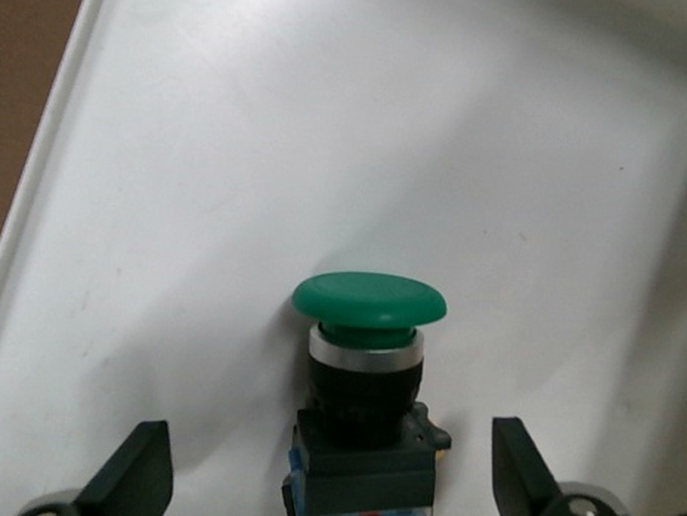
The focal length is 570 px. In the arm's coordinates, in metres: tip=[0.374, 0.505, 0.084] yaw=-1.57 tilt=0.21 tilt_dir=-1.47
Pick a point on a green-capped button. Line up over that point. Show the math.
Green-capped button: at (365, 377)
Going straight down, the gripper lands at: (330, 430)
Gap right in the picture ≈ 0.005 m
Gap up in the picture ≈ 0.026 m
Picture right, in the arm's axes = (cos(yaw), sin(yaw)) = (cos(-1.57), sin(-1.57)) = (0.001, -1.000)
Picture up, in the arm's axes = (-sin(yaw), cos(yaw)) = (1.000, 0.001)
Move = gap right · picture right + gap up · picture up = 0.005 · (0.001, -1.000) + 0.026 · (1.000, 0.001) = (0.026, -0.005) m
Goal = tip + move = (0.374, 0.505) + (0.026, -0.005) = (0.400, 0.500) m
Length of the move = √(0.026² + (-0.005)²) = 0.026 m
Lined up before moving (within 0.02 m)? 0.026 ≥ 0.02, so no
